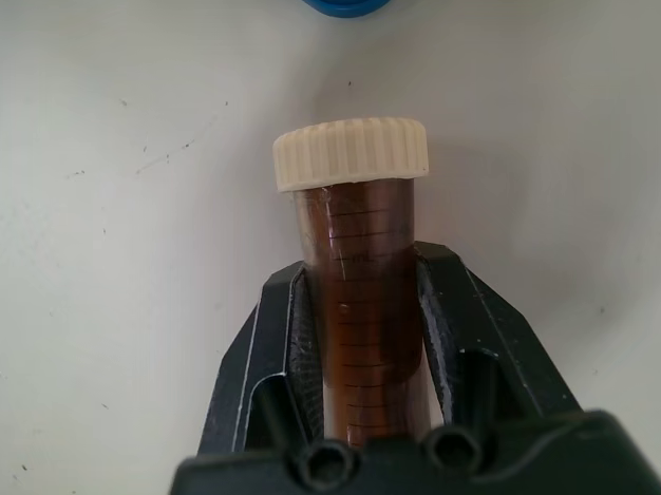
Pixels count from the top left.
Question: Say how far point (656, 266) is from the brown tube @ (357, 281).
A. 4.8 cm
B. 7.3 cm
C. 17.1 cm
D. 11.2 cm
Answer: B

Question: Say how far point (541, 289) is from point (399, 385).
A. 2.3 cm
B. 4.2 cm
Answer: B

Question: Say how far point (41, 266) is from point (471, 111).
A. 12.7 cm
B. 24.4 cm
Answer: A

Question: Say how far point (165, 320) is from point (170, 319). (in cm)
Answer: 0.2 cm

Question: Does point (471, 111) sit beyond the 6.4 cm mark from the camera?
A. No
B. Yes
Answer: B

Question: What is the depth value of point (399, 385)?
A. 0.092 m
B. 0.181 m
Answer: A

